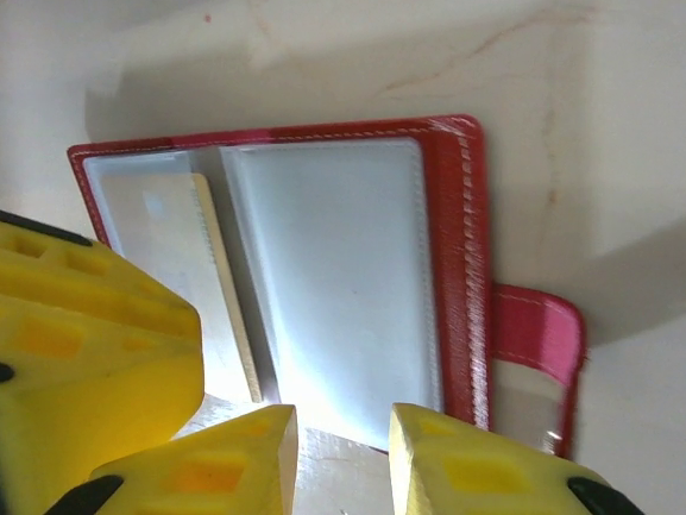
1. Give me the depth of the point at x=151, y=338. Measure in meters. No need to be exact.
0.09 meters from the camera.
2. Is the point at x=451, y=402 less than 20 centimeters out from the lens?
yes
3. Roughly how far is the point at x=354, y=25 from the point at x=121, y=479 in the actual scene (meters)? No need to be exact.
Around 0.10 meters.
